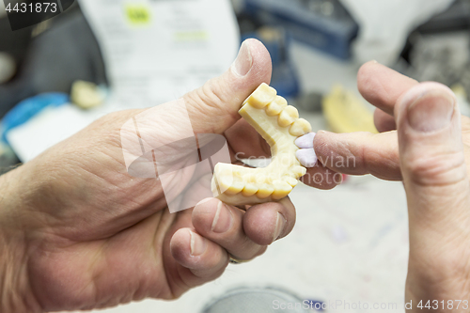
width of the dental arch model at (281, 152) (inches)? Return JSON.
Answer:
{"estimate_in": 2.4}
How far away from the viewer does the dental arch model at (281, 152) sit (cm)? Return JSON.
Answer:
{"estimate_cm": 28.4}
